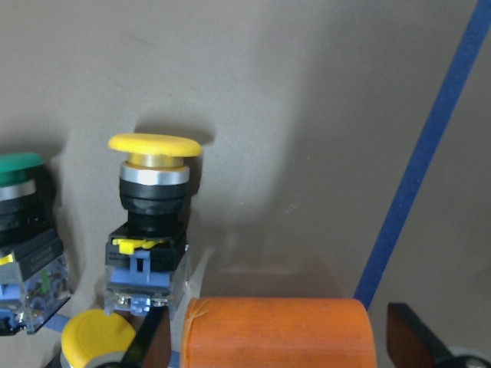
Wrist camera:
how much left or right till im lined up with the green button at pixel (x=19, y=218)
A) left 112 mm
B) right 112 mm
A
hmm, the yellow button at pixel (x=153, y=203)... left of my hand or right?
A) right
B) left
B
